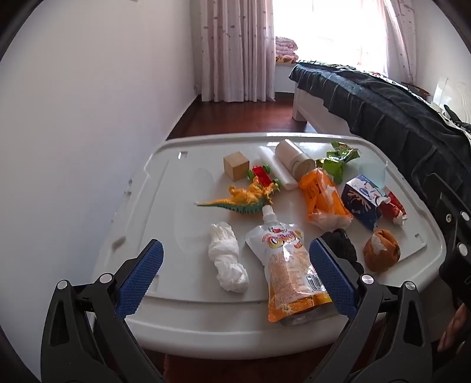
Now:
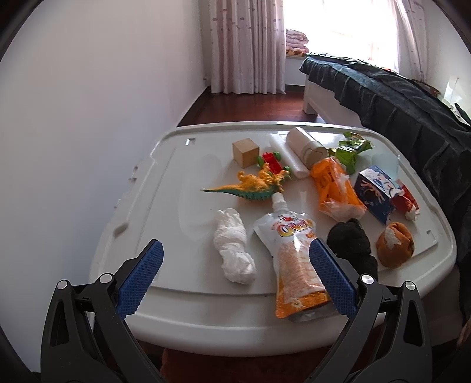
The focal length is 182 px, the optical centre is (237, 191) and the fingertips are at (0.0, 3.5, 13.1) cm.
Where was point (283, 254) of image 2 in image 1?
[273, 264]
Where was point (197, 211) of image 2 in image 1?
[191, 225]
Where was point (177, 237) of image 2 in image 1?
[173, 249]
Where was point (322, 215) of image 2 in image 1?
[310, 225]
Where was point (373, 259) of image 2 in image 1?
[359, 265]
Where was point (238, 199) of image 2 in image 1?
[230, 213]
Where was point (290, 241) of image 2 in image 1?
[280, 251]
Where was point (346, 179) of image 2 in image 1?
[332, 190]
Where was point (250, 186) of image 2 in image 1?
[241, 200]
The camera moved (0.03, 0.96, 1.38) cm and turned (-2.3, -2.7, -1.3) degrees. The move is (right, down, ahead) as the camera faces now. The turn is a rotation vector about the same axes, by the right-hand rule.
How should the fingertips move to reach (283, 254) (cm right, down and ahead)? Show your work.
In image 1: (273, 264)
Lens distortion: small
With the camera's turn undone = (273, 264) rotated by (2.3, 2.7, 1.3) degrees = (280, 257)
Shift in x = 280 - 283 = -3 px, too small to triangulate
Depth ~ 15.8 cm
Right of the camera ~ 4.4 cm
Down from the camera ~ 5.9 cm
From the fingertips = (right, down, depth) - fingertips = (4.4, 5.9, 15.8) - (0.0, 3.5, 13.1) = (4.4, 2.4, 2.7) cm
Would closing now pinch that exact spot? no
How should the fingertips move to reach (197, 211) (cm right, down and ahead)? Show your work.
In image 1: (191, 225)
Lens distortion: small
With the camera's turn undone = (191, 225) rotated by (2.3, 2.7, 1.3) degrees = (200, 216)
Shift in y = 216 - 211 = 5 px, too small to triangulate
Depth ~ 25.1 cm
Right of the camera = (x - centre x) * depth / focal length = (197 - 237) * 25.1 / 182 = -5.5 cm
Down from the camera = (y - centre y) * depth / focal length = (211 - 191) * 25.1 / 182 = 2.8 cm
From the fingertips = (right, down, depth) - fingertips = (-5.5, 2.8, 25.1) - (0.0, 3.5, 13.1) = (-5.5, -0.7, 12.0) cm
Would closing now pinch that exact spot? no
